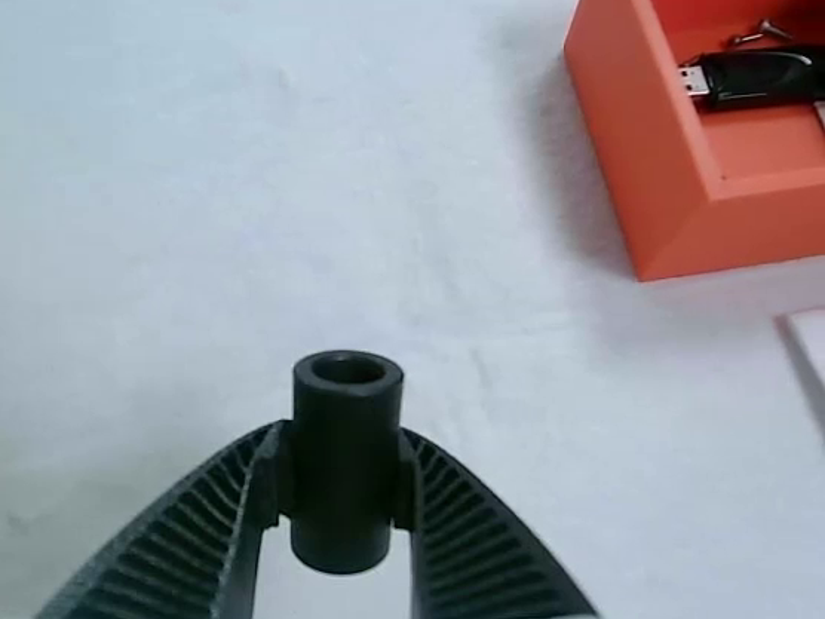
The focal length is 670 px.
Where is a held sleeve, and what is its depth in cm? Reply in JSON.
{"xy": [346, 440], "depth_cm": 12.3}
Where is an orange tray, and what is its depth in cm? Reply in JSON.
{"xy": [677, 184], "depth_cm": 19.5}
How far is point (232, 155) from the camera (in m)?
0.247
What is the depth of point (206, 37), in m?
0.267
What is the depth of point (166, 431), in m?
0.211
